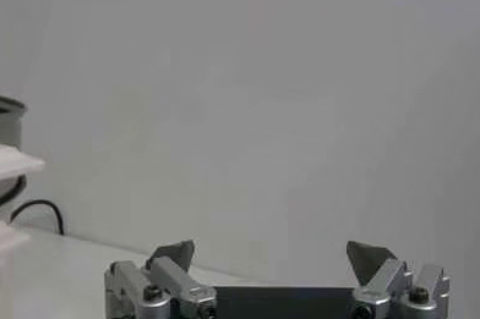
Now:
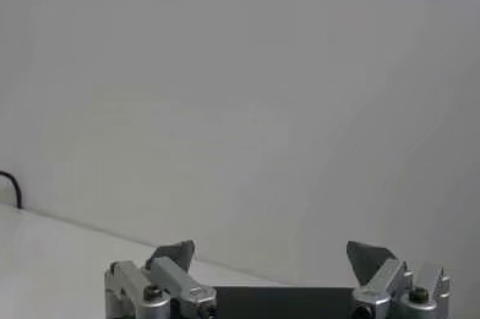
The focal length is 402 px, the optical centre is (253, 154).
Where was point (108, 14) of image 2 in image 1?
[138, 41]
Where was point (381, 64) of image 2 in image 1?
[413, 74]
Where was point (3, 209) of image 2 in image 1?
[45, 237]
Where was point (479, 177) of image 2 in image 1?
out of view
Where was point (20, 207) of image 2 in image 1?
[61, 233]
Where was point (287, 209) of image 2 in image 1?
[325, 224]
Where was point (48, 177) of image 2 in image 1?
[87, 203]
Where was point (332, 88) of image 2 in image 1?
[365, 101]
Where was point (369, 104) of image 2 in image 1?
[403, 115]
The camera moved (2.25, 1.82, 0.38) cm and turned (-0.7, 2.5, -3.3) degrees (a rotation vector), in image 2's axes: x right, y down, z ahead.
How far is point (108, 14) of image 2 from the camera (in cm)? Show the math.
Match in image 1: (138, 41)
Lens distortion: small
Corrected for the turn = (138, 41) rotated by (0.7, -2.5, 3.3) degrees = (125, 27)
Disparity in x = 125 - 108 = 17 px
Pixels from centre = 125 - 253 = -128 px
Depth = (focal length * move right - pixels from centre * move ahead) / disparity = (402 * 2.25 - (-128) * 0.38) / 17 = (904.5 - (-48.64)) / 17 = 953.14 / 17 = 56.1 cm
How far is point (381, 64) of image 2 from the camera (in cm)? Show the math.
Match in image 1: (413, 74)
Lens distortion: small
Corrected for the turn = (413, 74) rotated by (0.7, -2.5, 3.3) degrees = (398, 79)
Disparity in x = 398 - 381 = 17 px
Pixels from centre = 398 - 253 = 145 px
Depth = (focal length * move right - pixels from centre * move ahead) / disparity = (402 * 2.25 - 145 * 0.38) / 17 = (904.5 - 55.1) / 17 = 849.4 / 17 = 50.0 cm
